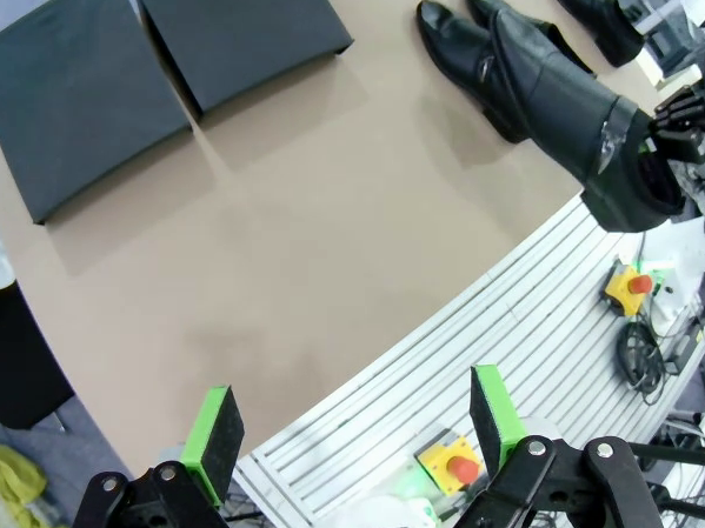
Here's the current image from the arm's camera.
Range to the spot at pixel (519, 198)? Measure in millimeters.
591 mm.
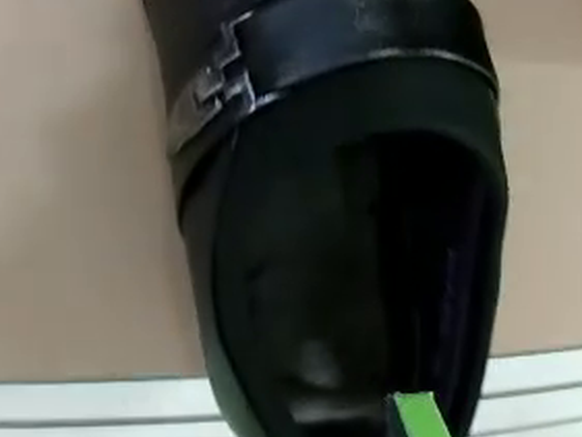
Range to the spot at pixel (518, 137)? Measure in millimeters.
270 mm.
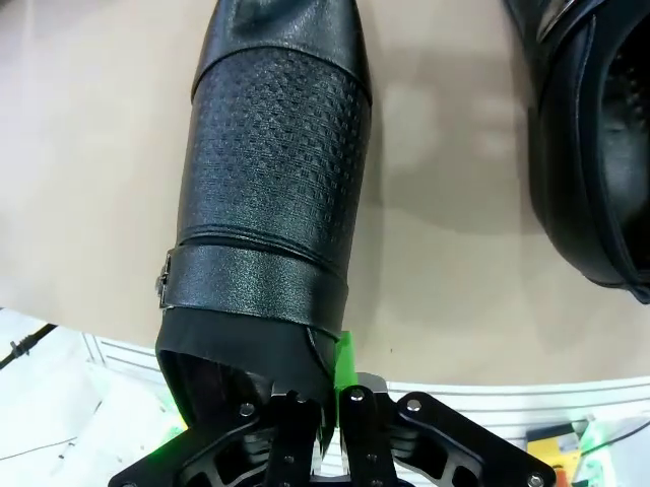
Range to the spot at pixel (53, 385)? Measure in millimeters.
616 mm.
